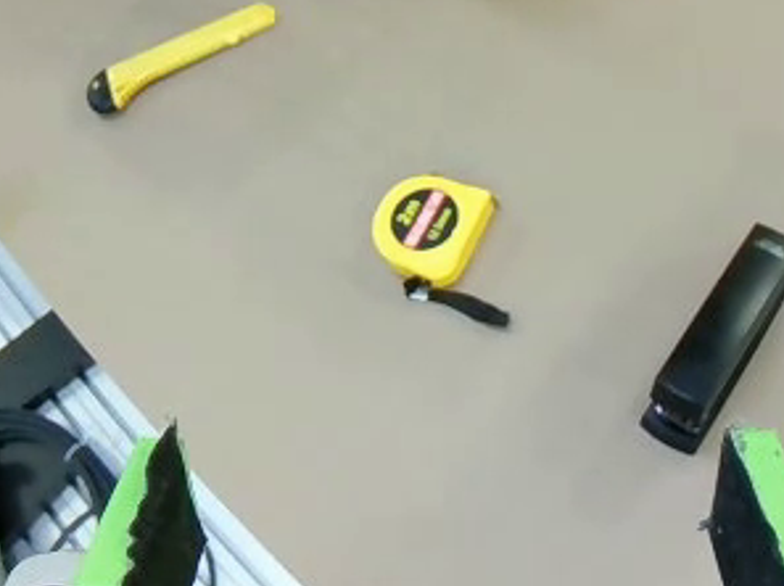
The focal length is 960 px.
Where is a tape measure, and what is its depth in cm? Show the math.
Position in the image: (428, 223)
Edge pixels: (429, 178), (443, 304)
Size in pixels = sqrt((443 - 429)**2 + (304 - 178)**2) = 127 px
Real size ~ 7.2 cm
Distance from the camera = focal length * real size / size in pixels = 960 * 7.2 / 127 = 54.4 cm
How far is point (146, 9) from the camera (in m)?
0.693
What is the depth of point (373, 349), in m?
0.519
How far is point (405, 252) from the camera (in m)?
0.523
